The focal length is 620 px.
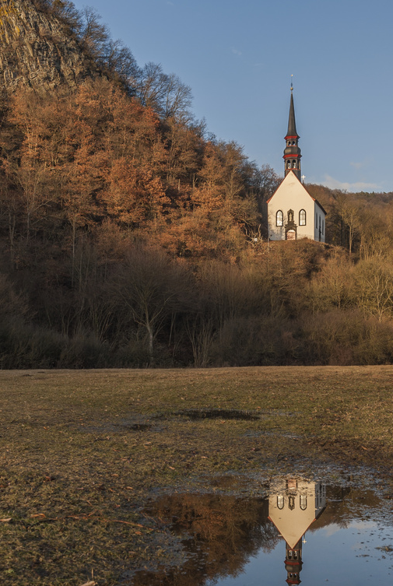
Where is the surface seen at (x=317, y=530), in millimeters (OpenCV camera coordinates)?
(1178, 2304, 5914)

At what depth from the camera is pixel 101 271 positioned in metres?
52.3

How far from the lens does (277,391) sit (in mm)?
18414

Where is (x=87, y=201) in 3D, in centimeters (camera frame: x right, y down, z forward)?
(-1078, -901, 6258)

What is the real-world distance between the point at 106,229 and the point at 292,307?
19.5 meters

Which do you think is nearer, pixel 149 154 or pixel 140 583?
pixel 140 583

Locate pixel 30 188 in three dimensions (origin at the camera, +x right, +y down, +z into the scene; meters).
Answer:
(-15.87, -9.98, 60.82)

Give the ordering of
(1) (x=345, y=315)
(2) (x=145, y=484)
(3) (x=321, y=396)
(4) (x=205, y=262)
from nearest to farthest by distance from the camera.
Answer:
(2) (x=145, y=484) < (3) (x=321, y=396) < (1) (x=345, y=315) < (4) (x=205, y=262)

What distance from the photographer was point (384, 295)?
174 ft

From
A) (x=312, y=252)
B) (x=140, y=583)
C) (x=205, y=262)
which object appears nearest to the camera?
(x=140, y=583)

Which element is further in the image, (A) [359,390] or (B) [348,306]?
(B) [348,306]

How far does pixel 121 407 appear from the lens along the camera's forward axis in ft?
48.1

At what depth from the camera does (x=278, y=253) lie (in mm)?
61513

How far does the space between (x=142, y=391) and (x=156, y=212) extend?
50.5 m

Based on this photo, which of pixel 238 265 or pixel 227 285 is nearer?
pixel 227 285

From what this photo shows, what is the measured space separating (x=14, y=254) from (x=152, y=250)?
1229cm

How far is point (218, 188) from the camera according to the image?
77.2m

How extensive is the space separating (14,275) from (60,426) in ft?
130

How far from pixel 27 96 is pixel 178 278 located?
1510 inches

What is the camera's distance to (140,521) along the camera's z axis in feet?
19.6

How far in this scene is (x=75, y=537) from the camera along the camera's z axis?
5.45 m

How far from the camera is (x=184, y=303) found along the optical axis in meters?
45.5

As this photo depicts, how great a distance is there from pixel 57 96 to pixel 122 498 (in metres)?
78.4
